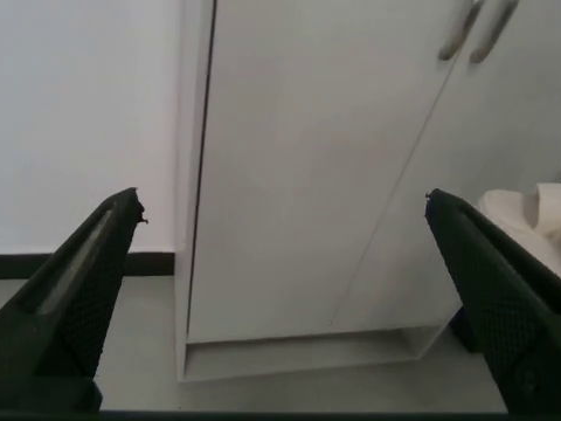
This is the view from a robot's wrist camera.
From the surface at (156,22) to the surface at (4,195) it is 37.6 cm.
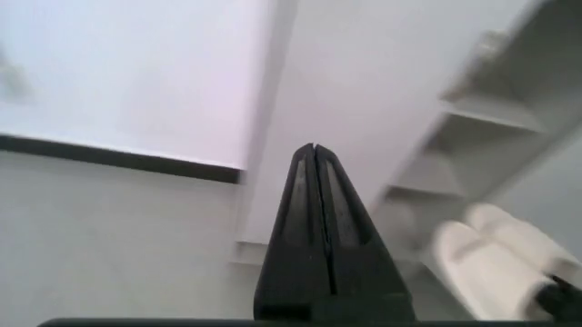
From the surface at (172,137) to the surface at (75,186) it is 30.7 cm.
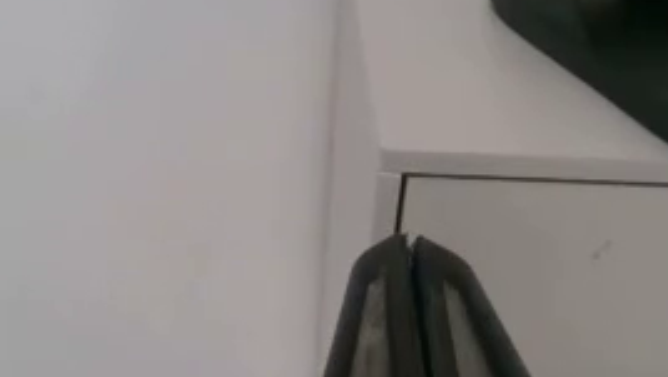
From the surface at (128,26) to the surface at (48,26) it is 5.1 cm.
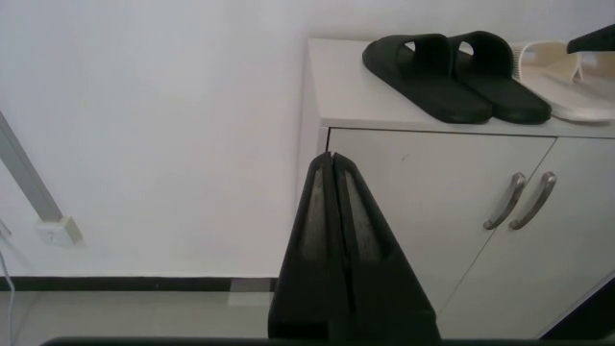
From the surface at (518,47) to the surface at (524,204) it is 18.8 cm.
